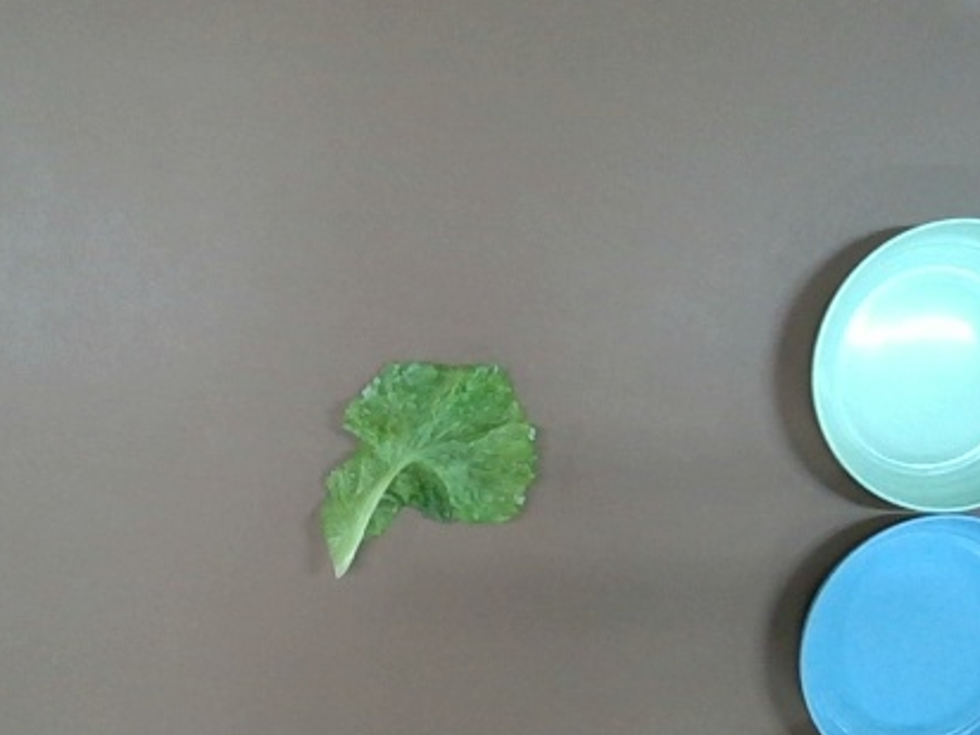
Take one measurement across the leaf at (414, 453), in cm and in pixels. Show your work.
Real size ~ 14.3 cm
Opposite edges: (326, 482), (525, 417)
Size in the image = sqrt((525 - 326)**2 + (482 - 417)**2) = 209 px
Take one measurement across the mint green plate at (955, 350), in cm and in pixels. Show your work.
Real size ~ 19.8 cm
Opposite edges: (953, 220), (953, 510)
Size in the image = 510 - 220 = 290 px
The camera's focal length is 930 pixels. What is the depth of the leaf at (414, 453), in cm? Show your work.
Depth = focal length * real size / size in the image = 930 * 14.3 / 209 = 63.6 cm
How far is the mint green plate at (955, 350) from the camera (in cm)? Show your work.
Depth = focal length * real size / size in the image = 930 * 19.8 / 290 = 63.5 cm
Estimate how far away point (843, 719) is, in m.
0.663
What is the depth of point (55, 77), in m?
0.595
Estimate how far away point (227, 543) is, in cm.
63.9
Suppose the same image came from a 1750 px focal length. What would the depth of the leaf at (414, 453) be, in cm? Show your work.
Depth = focal length * real size / size in the image = 1750 * 14.3 / 209 = 119.7 cm
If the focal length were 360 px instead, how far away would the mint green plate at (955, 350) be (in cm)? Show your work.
Depth = focal length * real size / size in the image = 360 * 19.8 / 290 = 24.6 cm
